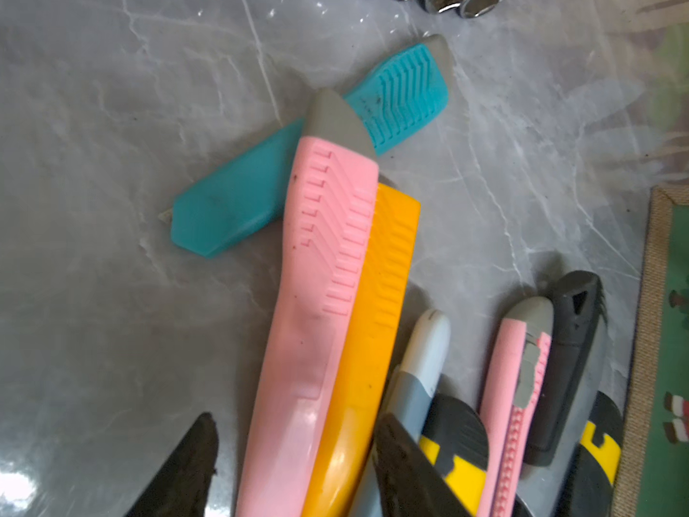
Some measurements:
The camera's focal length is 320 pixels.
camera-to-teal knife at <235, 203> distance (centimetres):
11
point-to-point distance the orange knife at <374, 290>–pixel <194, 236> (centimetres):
7
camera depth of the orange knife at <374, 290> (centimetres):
14
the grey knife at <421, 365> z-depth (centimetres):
14
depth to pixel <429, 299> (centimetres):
17
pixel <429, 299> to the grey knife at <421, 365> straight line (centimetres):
4
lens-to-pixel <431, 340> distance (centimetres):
15
